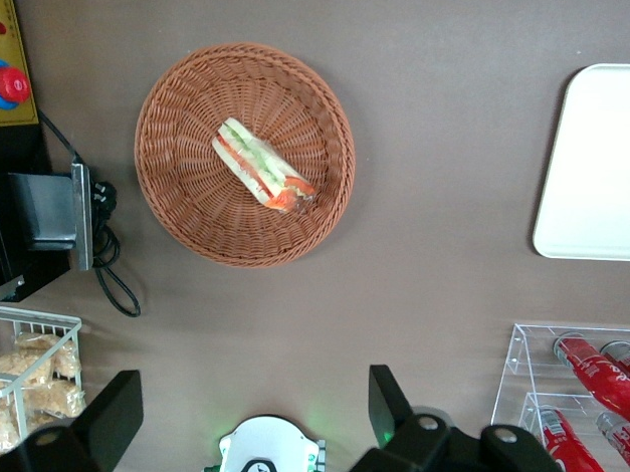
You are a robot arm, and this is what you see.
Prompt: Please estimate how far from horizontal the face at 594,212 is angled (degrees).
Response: 1°

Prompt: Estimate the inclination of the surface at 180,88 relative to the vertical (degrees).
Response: 33°

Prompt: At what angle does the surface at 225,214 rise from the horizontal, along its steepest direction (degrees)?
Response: 0°

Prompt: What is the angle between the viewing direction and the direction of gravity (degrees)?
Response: 20°

